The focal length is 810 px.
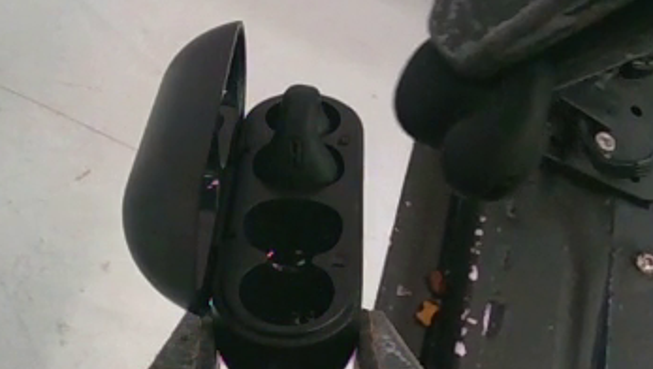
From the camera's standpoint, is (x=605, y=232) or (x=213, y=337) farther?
(x=605, y=232)

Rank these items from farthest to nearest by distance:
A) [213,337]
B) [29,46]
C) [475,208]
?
[475,208] > [29,46] > [213,337]

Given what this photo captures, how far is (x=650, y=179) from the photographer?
36.9 cm

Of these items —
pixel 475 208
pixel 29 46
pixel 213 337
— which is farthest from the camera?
pixel 475 208

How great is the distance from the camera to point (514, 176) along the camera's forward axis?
0.10 metres

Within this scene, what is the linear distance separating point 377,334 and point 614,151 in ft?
0.88

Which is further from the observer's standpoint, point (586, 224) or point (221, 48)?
point (586, 224)

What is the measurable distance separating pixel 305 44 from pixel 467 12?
0.25 meters

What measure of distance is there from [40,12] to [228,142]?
209 millimetres

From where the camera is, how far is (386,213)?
320 mm

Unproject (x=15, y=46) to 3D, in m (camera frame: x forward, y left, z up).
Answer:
(0.301, 0.116, 0.051)

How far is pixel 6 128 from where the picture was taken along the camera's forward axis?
0.926 feet

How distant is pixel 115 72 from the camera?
31.0cm

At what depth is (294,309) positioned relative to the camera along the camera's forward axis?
12.6cm

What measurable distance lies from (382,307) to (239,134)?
175 millimetres

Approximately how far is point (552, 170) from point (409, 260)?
84 millimetres

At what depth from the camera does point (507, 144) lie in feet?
0.34

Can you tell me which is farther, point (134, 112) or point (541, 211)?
point (541, 211)

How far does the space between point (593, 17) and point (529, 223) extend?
0.849 feet

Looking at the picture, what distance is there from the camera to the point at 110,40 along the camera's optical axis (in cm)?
31.7

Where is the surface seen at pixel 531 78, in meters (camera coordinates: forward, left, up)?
(0.102, -0.025, 0.013)

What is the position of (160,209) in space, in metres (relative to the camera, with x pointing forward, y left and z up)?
(0.119, 0.025, -0.004)

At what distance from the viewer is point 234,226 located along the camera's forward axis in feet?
0.42
